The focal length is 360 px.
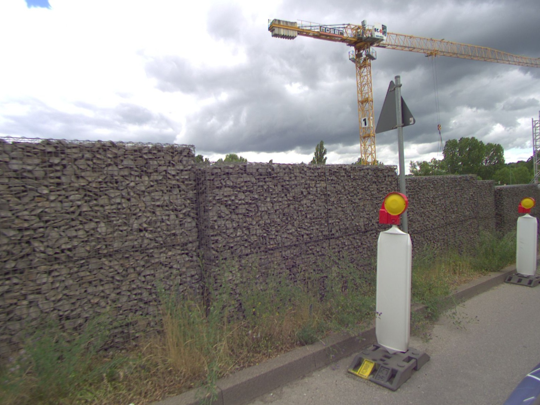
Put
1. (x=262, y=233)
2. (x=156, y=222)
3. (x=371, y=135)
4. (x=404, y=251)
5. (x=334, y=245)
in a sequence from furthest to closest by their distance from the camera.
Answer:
(x=371, y=135), (x=404, y=251), (x=334, y=245), (x=262, y=233), (x=156, y=222)

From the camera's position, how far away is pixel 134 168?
11.3 ft

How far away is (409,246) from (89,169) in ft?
18.0

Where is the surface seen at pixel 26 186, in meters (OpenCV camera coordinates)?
(-1.97, -0.12, 2.78)

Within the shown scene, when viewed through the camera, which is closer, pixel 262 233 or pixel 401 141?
pixel 262 233

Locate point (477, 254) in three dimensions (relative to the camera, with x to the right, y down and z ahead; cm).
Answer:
(477, 115, 847)

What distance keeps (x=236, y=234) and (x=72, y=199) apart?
5.60 feet

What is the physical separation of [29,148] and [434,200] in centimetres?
701

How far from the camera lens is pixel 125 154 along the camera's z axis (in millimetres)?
3379

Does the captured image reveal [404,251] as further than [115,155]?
Yes

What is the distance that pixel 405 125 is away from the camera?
5.53 m

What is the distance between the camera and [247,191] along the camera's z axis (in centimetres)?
414

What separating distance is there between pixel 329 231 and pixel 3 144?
388cm

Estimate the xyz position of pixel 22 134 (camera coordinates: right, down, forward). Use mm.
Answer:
(-1967, -519, 2726)

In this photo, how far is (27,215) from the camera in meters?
2.77

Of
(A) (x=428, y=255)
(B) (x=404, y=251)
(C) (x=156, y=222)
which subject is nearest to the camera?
(C) (x=156, y=222)

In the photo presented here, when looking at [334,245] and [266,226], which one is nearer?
[266,226]

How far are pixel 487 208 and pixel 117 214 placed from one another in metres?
9.93

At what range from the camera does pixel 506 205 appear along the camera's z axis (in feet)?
34.6

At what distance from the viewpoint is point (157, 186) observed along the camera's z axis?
3.59 meters

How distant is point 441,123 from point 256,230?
63996 mm

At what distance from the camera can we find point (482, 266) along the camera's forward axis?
24.1 ft

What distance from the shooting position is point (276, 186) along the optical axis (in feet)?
14.6
